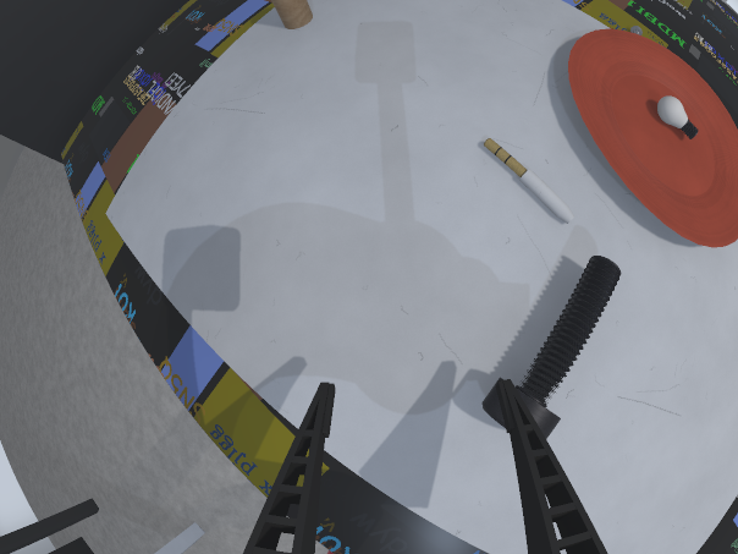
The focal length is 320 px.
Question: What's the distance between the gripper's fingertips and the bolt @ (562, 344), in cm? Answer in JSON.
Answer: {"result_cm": 7.2}

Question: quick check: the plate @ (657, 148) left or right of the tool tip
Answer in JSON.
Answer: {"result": "right"}

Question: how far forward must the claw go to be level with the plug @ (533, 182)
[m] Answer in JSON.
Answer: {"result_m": 0.087}

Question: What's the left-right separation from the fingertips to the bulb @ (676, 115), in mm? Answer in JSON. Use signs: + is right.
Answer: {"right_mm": 193}

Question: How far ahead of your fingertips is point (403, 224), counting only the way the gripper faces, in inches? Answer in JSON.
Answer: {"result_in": 3.3}

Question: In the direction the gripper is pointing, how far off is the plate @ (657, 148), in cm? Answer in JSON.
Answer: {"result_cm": 11.0}

